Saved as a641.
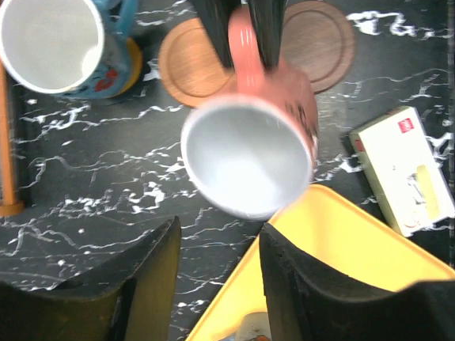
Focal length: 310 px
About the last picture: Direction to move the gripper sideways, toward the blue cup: left.
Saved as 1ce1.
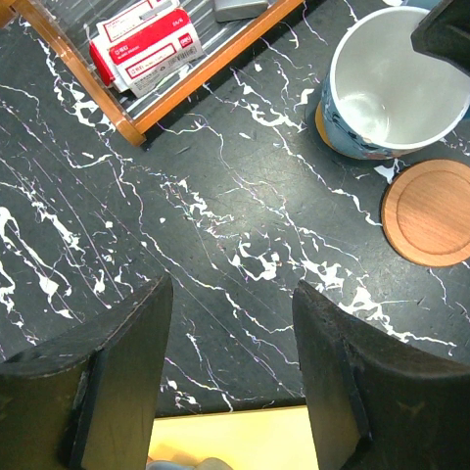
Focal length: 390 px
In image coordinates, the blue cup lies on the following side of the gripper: right.
